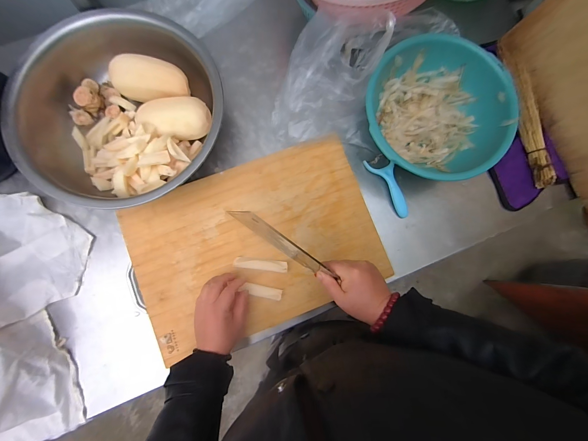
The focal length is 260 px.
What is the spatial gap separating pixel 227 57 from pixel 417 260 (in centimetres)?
60.6

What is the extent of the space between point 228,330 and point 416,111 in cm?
57.5

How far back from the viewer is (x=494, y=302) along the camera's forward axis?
4.314 ft

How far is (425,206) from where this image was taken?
1.853 ft

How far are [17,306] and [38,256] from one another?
3.72 inches

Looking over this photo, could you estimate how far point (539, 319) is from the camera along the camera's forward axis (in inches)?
47.98

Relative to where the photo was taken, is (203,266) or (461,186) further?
(461,186)

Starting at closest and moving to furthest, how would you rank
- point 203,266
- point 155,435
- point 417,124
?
point 155,435 → point 203,266 → point 417,124

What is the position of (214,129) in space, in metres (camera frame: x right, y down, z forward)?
(-0.139, -0.159, 0.455)

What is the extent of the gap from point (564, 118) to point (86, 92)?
100.4cm

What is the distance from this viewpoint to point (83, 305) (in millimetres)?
517

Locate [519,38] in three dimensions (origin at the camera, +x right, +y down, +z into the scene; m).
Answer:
(0.510, -0.410, 0.587)

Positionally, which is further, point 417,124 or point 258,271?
point 417,124

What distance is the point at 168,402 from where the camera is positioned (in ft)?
1.215

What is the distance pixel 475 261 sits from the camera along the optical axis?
132.0cm

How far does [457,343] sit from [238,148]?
0.505 m

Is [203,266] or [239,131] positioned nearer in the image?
[203,266]

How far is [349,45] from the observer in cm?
49.1

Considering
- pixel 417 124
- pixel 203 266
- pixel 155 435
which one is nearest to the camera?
pixel 155 435

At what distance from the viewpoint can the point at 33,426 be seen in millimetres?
490

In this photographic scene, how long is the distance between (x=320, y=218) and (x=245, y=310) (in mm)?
227

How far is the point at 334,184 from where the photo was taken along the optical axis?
1.762 ft

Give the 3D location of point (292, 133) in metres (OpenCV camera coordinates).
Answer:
(-0.003, -0.174, 0.518)
